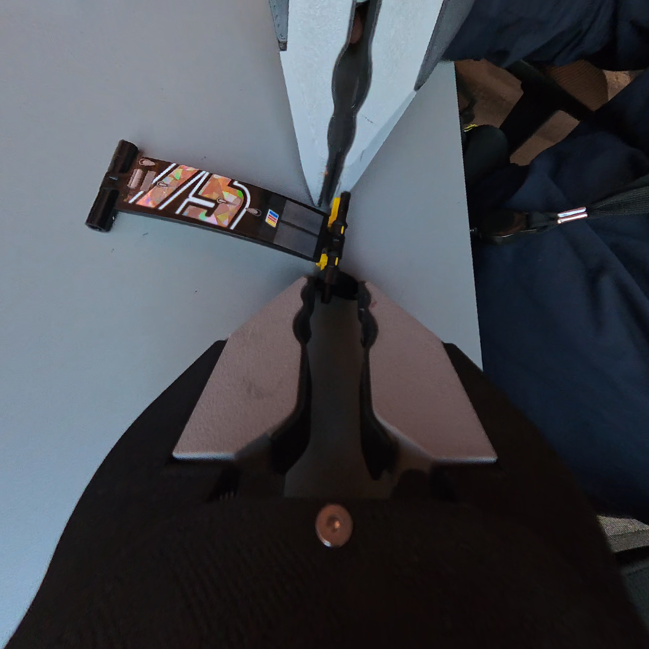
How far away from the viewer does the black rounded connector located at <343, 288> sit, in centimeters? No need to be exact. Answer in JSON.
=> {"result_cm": 15}
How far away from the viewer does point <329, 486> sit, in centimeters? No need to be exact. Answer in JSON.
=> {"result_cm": 14}
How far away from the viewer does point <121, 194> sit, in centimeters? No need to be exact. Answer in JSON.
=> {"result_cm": 13}
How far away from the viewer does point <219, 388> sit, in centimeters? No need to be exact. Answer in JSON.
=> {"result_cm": 8}
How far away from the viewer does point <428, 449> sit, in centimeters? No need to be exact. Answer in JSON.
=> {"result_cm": 7}
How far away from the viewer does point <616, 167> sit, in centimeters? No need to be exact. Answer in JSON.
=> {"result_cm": 21}
